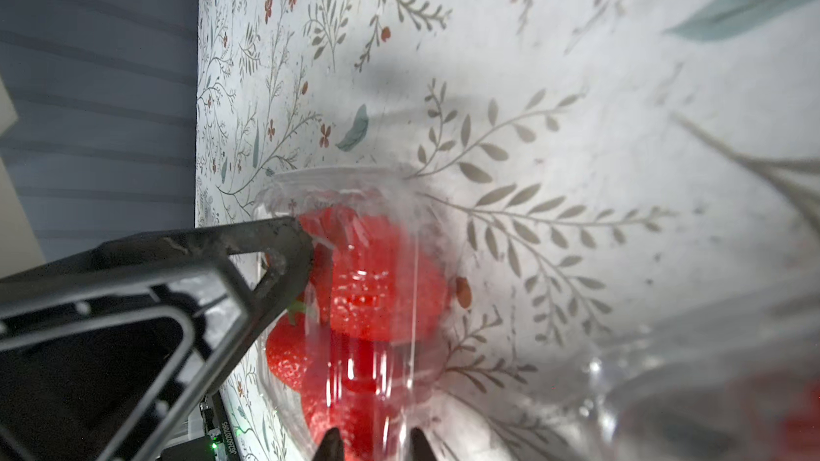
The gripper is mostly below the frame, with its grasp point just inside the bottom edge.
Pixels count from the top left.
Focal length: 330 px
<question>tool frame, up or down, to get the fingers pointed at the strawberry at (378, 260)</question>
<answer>up</answer>
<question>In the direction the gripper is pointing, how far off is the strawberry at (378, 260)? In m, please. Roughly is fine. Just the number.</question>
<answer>0.02</answer>
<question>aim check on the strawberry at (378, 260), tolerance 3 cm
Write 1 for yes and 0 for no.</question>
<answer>0</answer>
